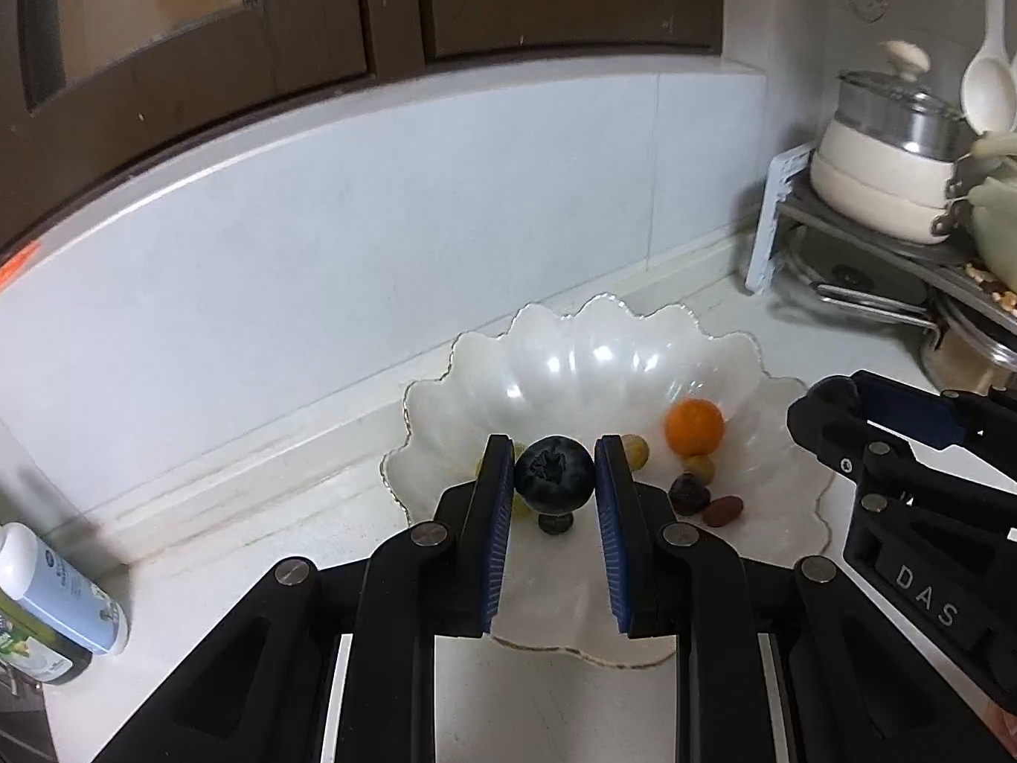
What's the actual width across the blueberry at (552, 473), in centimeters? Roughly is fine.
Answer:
Looks like 2 centimeters.
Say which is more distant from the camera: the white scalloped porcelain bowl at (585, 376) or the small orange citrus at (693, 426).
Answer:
My answer is the white scalloped porcelain bowl.
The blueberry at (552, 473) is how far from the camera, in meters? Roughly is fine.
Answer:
It's roughly 0.11 meters from the lens.
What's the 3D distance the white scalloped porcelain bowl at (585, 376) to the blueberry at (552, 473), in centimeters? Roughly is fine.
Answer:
It comes to 27 centimeters.
